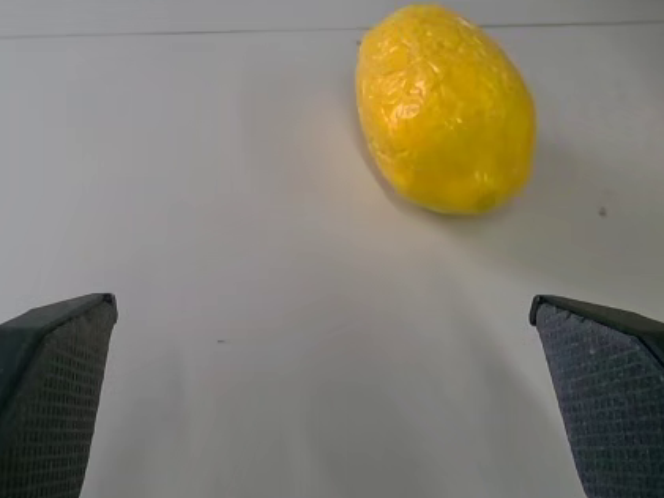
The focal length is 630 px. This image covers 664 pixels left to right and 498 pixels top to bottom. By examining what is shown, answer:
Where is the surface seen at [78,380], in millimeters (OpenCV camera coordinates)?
(-35, 18, 83)

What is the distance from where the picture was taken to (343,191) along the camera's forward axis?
7.95 inches

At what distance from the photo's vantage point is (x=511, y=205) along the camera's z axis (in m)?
0.201

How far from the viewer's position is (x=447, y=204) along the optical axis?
188mm

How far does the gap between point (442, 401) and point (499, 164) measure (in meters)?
0.071

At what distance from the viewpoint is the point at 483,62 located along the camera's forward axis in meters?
0.183

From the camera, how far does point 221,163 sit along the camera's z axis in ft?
0.669

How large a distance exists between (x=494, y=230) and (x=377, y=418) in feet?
0.257

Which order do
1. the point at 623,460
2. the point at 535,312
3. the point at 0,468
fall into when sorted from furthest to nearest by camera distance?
1. the point at 535,312
2. the point at 623,460
3. the point at 0,468

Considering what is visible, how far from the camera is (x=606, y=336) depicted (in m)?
0.084

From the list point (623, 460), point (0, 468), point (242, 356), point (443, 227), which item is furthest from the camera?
point (443, 227)

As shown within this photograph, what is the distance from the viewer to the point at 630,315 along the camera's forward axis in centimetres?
8.8

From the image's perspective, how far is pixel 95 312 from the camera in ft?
0.302

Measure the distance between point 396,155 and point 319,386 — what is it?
0.248ft

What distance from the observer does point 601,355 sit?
0.281ft

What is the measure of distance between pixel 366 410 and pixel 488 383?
3.0 cm

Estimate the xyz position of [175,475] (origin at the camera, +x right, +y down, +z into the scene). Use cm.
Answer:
(-3.1, 4.6, 12.2)

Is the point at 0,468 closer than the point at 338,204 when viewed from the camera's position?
Yes

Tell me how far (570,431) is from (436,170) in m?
0.099

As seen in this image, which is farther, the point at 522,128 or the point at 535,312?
the point at 522,128

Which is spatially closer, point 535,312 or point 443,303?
point 535,312

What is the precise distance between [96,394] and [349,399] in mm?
65

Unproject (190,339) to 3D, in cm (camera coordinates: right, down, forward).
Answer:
(-3.4, 2.2, 14.7)
